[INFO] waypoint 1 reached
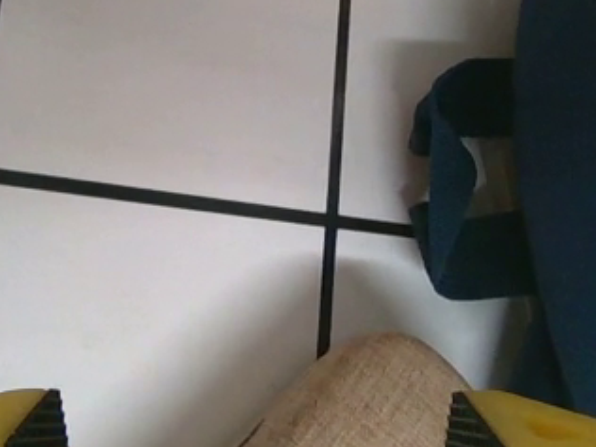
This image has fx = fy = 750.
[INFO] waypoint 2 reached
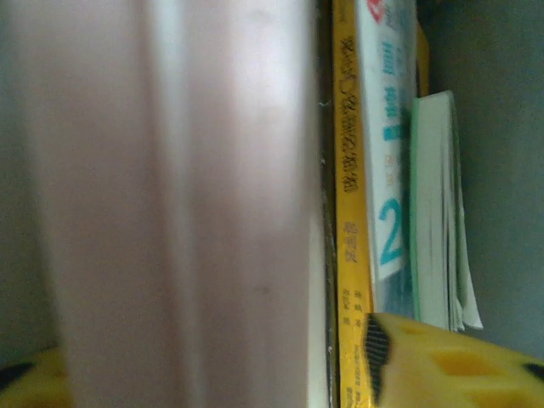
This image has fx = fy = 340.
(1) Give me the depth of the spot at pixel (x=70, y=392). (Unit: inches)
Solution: 2.3 inches
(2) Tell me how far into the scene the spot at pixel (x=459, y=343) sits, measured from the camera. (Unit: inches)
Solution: 2.8 inches
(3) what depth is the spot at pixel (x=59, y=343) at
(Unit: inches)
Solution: 2.8 inches
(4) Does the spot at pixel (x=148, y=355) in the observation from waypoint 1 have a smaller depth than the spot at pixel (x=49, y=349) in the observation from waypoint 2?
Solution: no
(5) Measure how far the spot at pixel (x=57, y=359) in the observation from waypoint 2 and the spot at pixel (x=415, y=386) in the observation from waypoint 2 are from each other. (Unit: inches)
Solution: 2.8 inches
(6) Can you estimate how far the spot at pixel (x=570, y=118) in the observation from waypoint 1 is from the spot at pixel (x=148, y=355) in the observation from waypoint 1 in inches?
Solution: 4.7 inches
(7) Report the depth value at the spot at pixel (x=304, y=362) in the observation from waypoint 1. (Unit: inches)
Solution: 8.3 inches
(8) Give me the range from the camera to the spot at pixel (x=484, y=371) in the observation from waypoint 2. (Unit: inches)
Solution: 2.6 inches
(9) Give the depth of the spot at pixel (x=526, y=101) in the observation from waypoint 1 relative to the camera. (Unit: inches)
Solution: 7.7 inches
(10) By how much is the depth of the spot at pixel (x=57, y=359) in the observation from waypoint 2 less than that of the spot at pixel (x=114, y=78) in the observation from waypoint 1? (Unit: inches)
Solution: 5.0 inches
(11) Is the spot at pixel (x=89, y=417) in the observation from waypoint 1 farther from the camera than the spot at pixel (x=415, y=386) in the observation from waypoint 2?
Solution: yes
